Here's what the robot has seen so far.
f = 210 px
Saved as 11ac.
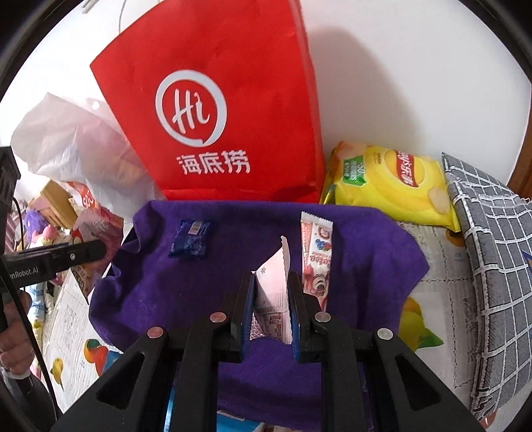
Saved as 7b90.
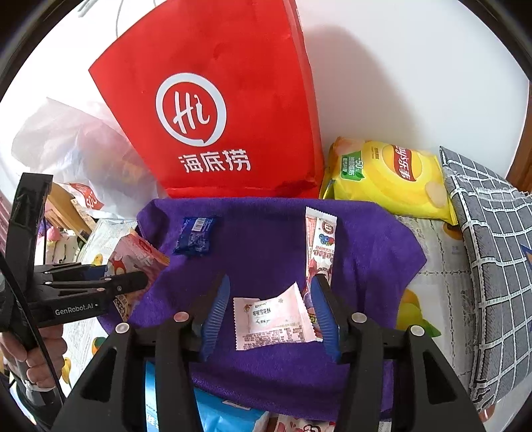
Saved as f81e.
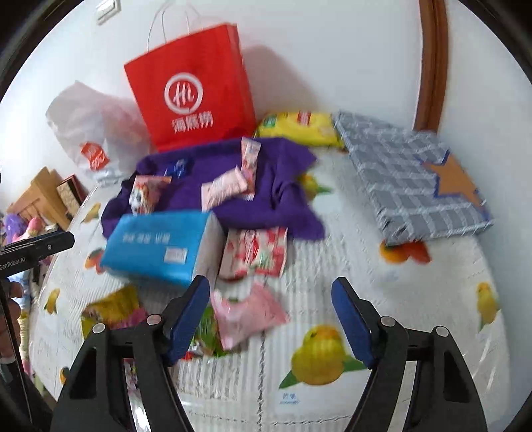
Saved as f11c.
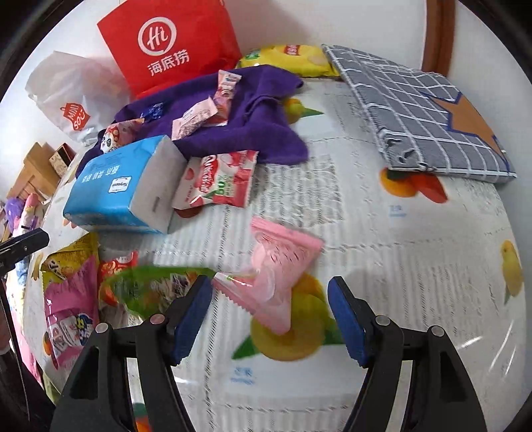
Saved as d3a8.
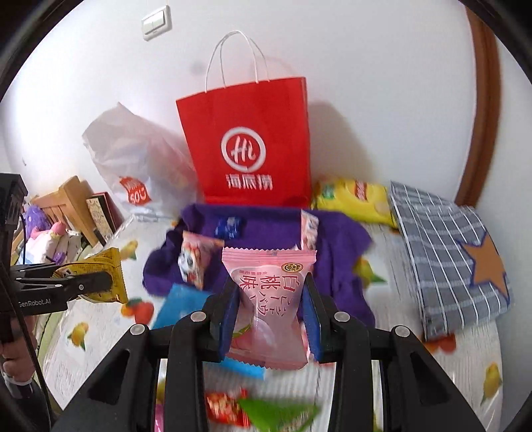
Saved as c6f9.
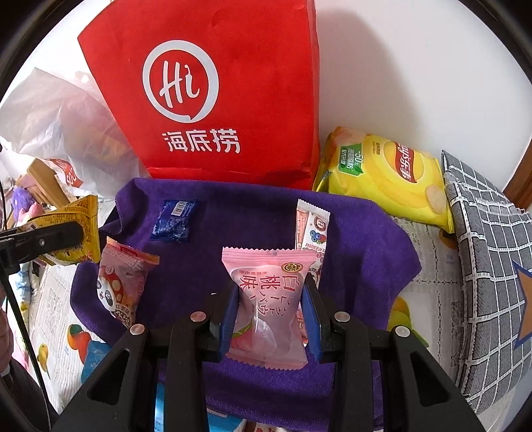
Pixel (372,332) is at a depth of 69 millimeters.
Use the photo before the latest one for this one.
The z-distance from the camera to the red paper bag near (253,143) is 329 millimeters.
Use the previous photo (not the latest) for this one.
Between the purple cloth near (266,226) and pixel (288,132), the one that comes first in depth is pixel (288,132).
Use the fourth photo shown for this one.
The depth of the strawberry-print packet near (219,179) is 169 millimeters.
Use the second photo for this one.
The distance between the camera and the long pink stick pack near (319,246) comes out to 188 millimeters.
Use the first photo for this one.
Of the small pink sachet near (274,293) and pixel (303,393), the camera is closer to the small pink sachet near (274,293).
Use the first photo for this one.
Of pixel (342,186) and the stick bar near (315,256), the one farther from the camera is pixel (342,186).
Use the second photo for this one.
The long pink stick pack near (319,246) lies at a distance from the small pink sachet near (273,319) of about 80 millimeters.
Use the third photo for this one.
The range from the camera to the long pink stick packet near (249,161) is 332 millimeters.
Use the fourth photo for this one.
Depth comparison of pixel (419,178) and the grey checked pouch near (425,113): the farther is the grey checked pouch near (425,113).
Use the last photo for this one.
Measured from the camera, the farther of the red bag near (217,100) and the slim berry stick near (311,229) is the slim berry stick.
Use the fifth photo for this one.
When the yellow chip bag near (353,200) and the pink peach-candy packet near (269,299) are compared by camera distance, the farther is the yellow chip bag.
